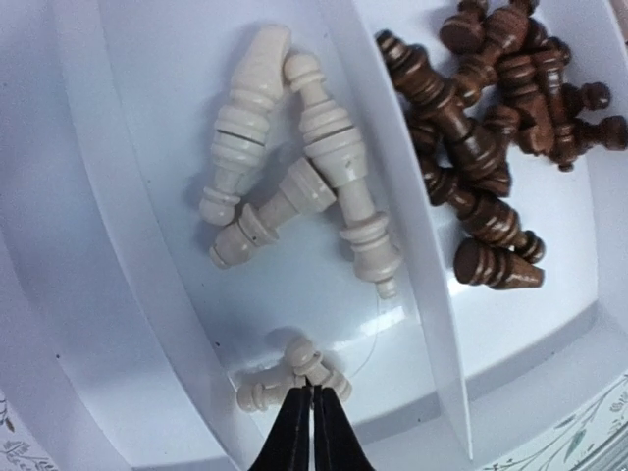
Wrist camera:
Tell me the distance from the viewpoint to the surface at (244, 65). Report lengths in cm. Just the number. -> 8.9
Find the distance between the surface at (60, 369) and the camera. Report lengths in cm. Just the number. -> 11.4
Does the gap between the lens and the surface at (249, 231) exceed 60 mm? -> Yes.
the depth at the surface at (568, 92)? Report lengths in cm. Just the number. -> 9.9
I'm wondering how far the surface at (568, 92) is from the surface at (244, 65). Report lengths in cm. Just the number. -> 12.3
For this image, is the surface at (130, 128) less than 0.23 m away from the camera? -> Yes.
